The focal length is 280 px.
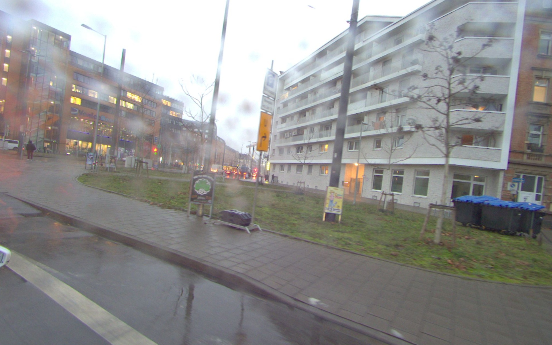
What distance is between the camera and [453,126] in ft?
24.3

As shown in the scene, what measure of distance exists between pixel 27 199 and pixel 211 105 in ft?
18.9

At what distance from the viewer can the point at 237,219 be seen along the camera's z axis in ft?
23.2

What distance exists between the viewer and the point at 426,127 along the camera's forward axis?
7.19 m

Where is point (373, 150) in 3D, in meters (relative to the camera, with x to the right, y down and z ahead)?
(10.67, -3.18, 31.51)

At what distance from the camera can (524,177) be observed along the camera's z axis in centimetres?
2081

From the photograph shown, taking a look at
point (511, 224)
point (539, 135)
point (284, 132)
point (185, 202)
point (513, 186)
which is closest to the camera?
point (185, 202)

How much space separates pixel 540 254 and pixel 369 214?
20.6 ft

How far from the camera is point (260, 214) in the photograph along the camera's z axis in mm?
9859

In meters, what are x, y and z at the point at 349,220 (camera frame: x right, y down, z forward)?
(2.73, 1.48, 10.76)

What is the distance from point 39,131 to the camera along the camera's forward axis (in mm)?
70438

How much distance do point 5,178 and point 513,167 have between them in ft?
103

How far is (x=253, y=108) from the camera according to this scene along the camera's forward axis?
6.75m

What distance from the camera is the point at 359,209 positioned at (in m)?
16.3

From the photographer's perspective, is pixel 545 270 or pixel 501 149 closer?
pixel 545 270

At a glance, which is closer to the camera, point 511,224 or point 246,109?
point 246,109

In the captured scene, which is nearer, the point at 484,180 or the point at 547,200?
the point at 547,200

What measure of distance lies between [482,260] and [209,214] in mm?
7130

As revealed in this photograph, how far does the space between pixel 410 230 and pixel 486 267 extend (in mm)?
3920

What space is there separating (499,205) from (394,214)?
14.6 ft

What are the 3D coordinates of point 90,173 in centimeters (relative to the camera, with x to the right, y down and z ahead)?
(-1182, -42, 1795)

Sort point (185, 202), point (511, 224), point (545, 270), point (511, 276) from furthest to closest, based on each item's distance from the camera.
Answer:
point (511, 224), point (185, 202), point (545, 270), point (511, 276)

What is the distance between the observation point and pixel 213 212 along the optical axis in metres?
8.51
